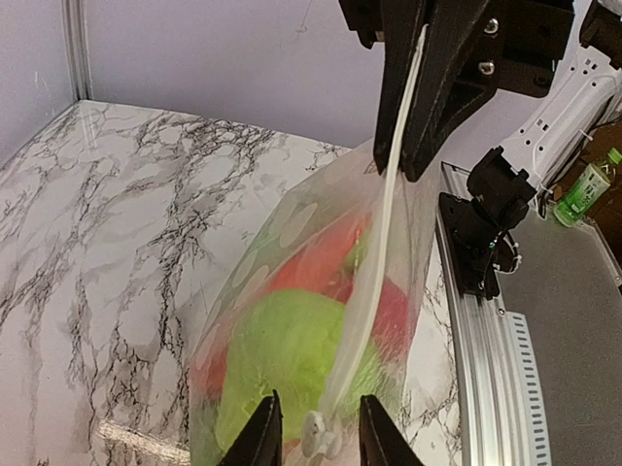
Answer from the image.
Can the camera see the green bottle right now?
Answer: yes
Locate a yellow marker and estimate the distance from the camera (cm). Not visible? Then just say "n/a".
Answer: n/a
